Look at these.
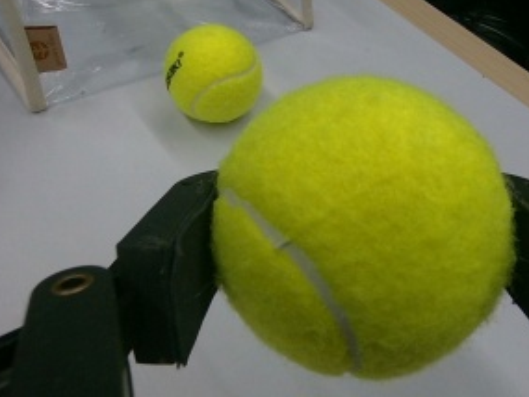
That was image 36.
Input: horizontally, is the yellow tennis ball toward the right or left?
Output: Right.
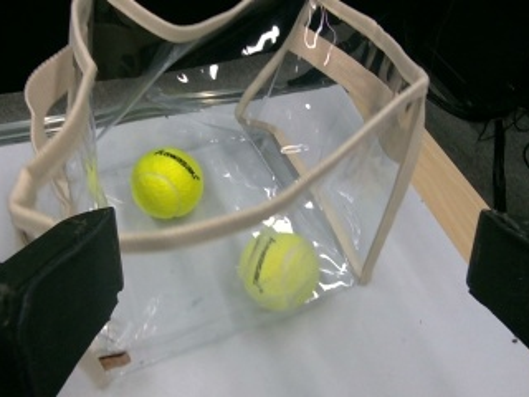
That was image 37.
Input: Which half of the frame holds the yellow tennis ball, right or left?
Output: Left.
